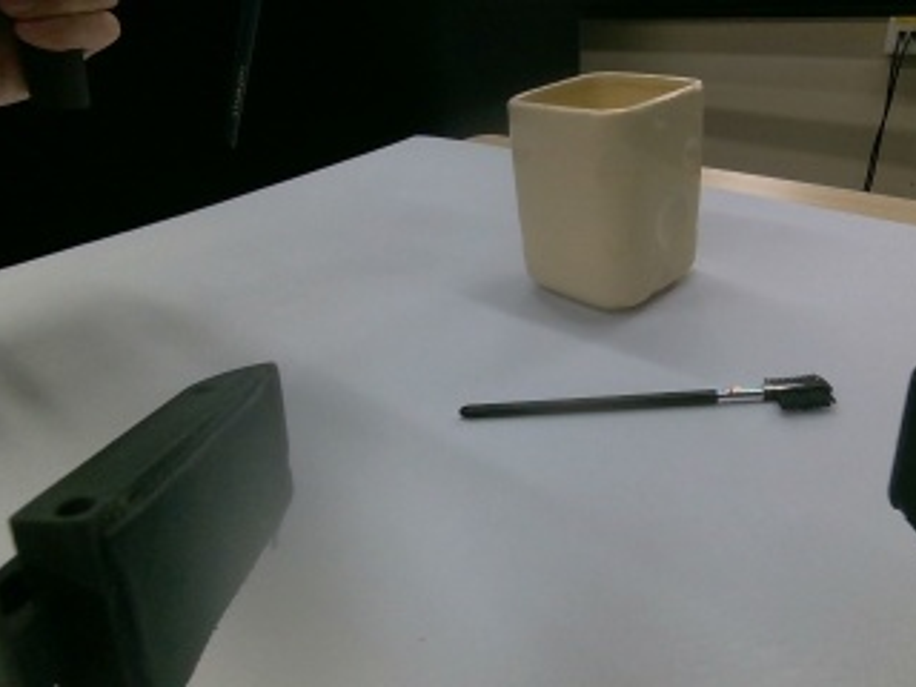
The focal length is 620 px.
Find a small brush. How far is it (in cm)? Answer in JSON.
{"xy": [651, 399], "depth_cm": 27.4}
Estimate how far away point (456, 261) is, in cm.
42.2
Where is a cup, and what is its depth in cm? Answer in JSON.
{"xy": [611, 184], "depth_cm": 29.7}
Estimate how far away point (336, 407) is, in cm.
29.6
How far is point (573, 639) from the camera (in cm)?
18.7
